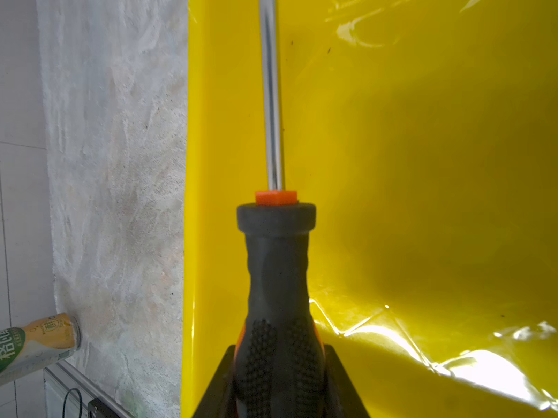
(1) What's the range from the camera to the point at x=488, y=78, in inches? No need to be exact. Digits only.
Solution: 4
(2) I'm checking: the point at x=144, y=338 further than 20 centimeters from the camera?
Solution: Yes.
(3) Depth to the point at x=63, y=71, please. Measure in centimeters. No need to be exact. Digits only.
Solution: 39
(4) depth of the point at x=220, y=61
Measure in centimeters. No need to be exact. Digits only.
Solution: 11
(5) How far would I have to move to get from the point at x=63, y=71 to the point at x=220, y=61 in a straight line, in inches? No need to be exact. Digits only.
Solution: 17
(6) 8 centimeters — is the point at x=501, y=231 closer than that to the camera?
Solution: No.
